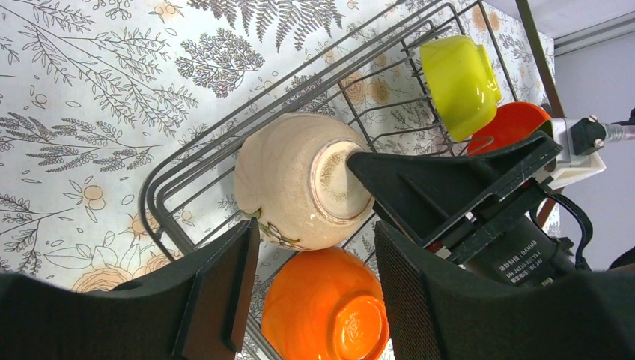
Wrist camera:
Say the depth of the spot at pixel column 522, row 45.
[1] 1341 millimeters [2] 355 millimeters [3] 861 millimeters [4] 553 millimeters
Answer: [4] 553 millimeters
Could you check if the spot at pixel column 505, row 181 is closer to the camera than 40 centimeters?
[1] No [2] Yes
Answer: [2] Yes
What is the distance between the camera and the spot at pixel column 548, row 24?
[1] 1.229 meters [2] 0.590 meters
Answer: [2] 0.590 meters
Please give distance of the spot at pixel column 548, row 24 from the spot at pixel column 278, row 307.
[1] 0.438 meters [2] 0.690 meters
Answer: [2] 0.690 meters
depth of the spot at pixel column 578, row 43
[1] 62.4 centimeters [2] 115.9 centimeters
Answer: [1] 62.4 centimeters
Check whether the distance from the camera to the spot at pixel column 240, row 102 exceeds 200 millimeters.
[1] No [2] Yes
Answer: [2] Yes
